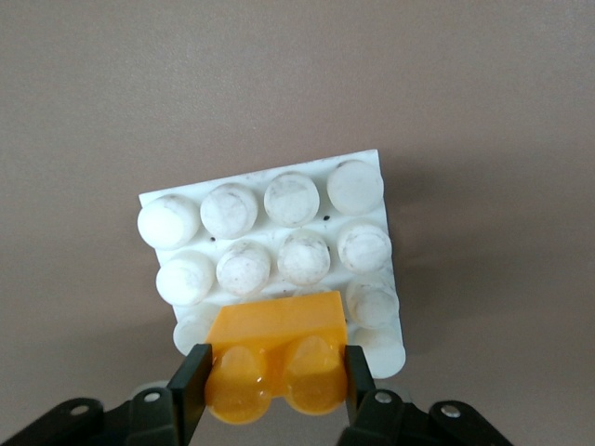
Q: Figure out whether the spot at (127, 418) or the spot at (540, 324) is nearer the camera. Reply in plain English.
A: Closer: the spot at (127, 418)
Q: Give me the depth of the spot at (339, 331). Round it. Reply in plain English.
A: 6 inches from the camera.
Q: In this picture, how far from the camera is the spot at (351, 19)? Round it. Reply in plain English.
A: 7 inches from the camera.
Q: Judging from the image, how far is the spot at (351, 19) from the spot at (127, 418)? Round it. Reply in plain English.
A: I get 8 inches.
Q: what is distance between the spot at (142, 321) and the spot at (191, 228)
Round it. Reply in plain English.
A: Best guess: 3 inches.
Q: Depth to the spot at (191, 228), please. Round it. Reply in plain English.
A: Roughly 7 inches from the viewpoint.
Q: what is distance of the spot at (142, 321) to the camera
Round it. Reply in plain English.
A: Approximately 9 inches.
Q: Report the depth value at the spot at (49, 334). Round it. Reply in plain English.
A: The depth is 9 inches.
